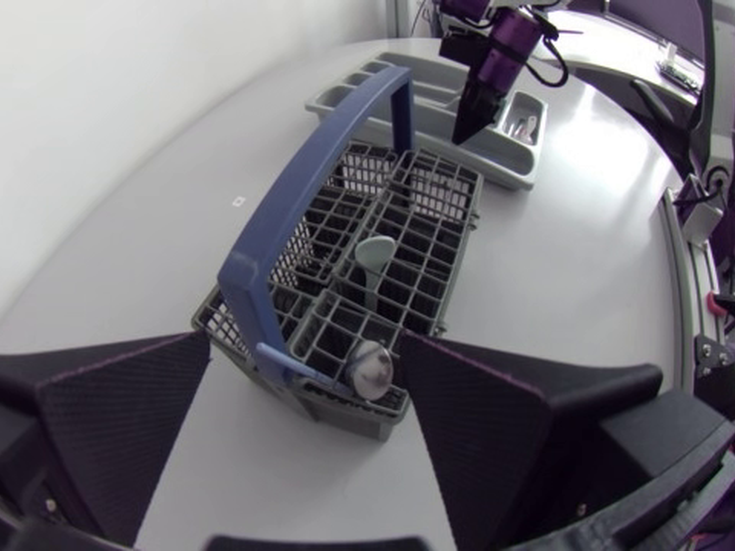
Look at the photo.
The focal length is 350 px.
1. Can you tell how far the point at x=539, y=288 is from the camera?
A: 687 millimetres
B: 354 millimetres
B
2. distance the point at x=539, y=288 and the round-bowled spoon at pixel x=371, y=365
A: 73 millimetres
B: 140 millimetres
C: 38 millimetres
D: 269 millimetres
D
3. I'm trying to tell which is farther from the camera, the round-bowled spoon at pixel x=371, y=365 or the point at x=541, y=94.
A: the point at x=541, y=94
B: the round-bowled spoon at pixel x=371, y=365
A
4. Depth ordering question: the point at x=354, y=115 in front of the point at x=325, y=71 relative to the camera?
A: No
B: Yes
B
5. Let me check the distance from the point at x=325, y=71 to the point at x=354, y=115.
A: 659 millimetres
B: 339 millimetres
A
